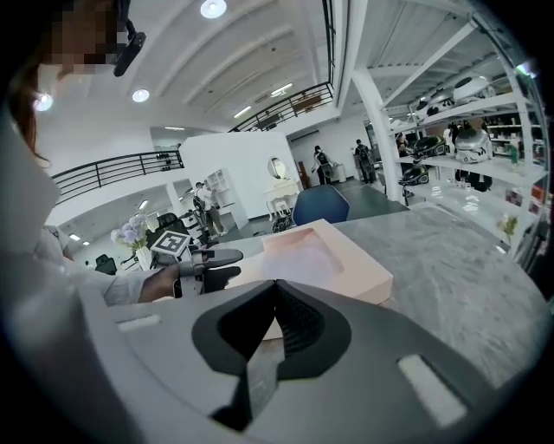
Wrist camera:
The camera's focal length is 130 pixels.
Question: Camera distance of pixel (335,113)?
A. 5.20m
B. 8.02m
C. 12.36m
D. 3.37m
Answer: D

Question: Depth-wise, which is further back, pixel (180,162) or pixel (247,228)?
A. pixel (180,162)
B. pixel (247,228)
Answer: A

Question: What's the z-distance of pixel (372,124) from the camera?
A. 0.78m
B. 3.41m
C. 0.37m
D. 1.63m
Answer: D

